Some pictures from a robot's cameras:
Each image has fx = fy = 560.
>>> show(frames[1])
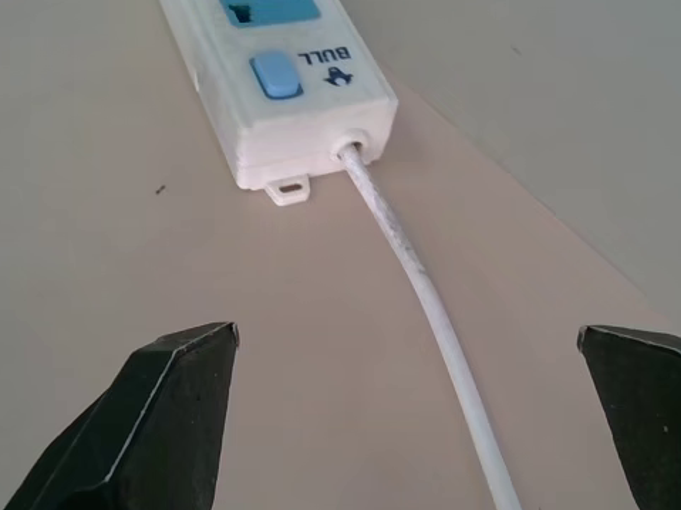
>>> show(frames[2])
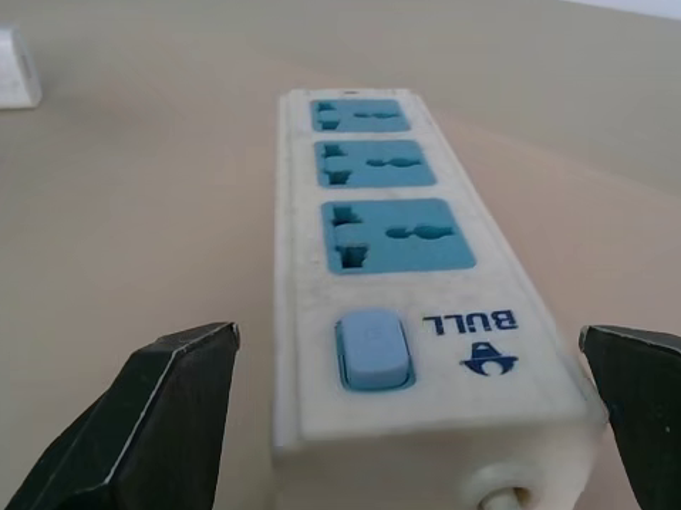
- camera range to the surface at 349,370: 3.4 inches
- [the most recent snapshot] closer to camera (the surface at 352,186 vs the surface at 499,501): The surface at 499,501
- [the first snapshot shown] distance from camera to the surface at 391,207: 8.3 inches
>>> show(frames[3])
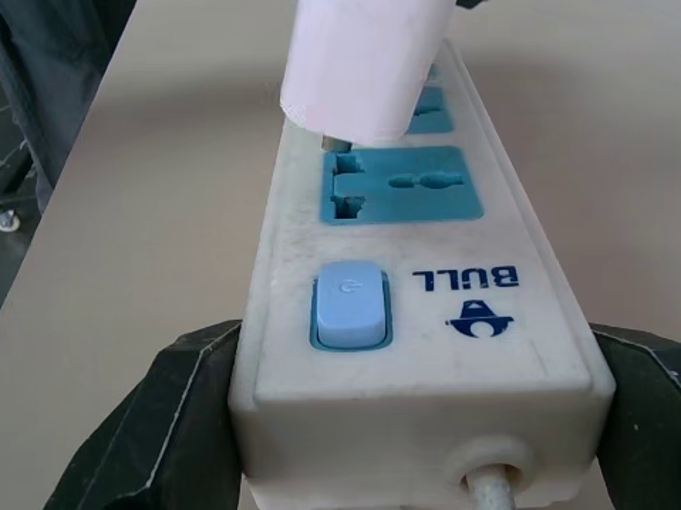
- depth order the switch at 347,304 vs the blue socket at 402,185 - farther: The blue socket
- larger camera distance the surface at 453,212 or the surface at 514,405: The surface at 453,212
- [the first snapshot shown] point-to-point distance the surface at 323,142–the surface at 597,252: 5.1 inches
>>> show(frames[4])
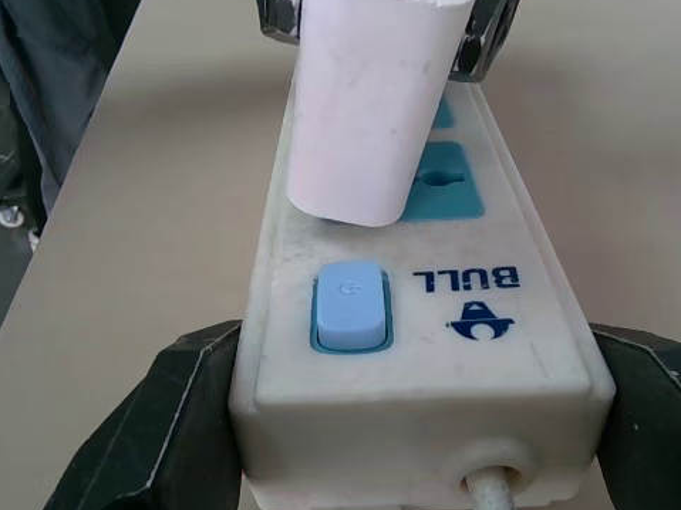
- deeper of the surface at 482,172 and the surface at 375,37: The surface at 482,172
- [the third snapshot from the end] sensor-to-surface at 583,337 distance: 4.2 inches
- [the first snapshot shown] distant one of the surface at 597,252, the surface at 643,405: The surface at 597,252
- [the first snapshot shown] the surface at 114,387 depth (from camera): 2.8 inches
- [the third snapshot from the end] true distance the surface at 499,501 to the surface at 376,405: 1.0 inches
